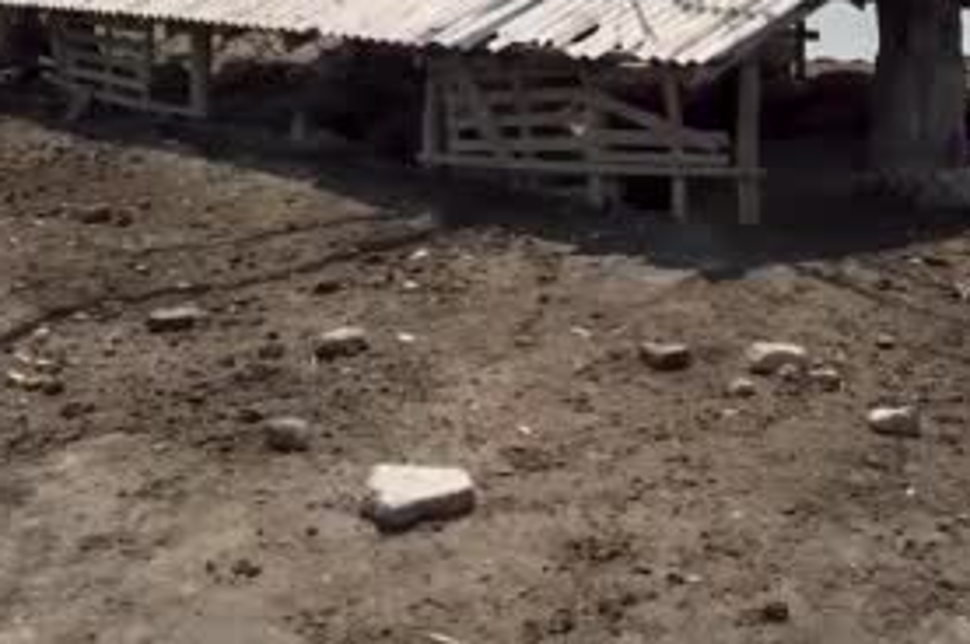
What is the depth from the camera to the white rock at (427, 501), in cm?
608.8
